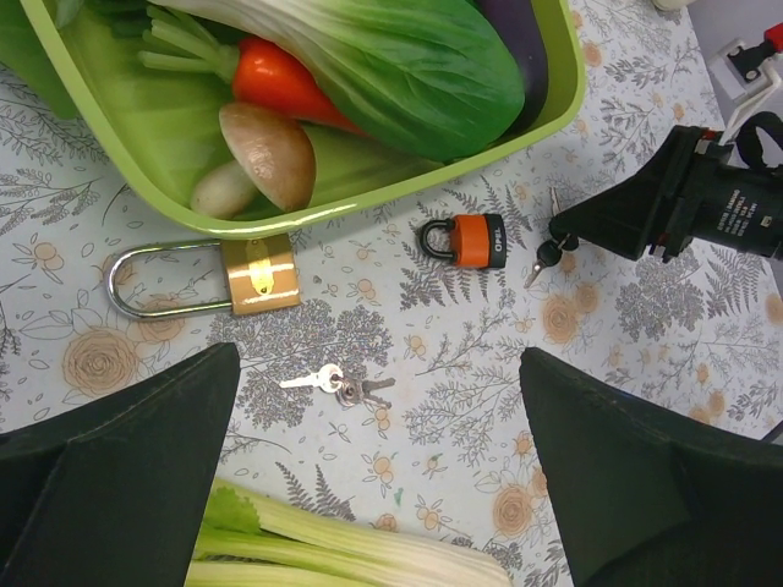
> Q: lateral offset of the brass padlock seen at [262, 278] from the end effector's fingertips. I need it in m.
Left: 0.077 meters.
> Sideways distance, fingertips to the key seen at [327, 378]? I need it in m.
Left: 0.038 meters.
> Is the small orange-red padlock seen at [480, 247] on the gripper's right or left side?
Right.
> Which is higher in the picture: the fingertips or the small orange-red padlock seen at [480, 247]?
The small orange-red padlock seen at [480, 247].
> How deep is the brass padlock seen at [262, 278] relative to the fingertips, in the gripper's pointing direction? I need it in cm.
12.7 centimeters.
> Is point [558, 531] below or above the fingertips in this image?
Below.
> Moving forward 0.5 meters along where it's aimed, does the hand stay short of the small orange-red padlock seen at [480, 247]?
No.
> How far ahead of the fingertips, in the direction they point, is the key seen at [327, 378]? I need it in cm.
9.1 centimeters.
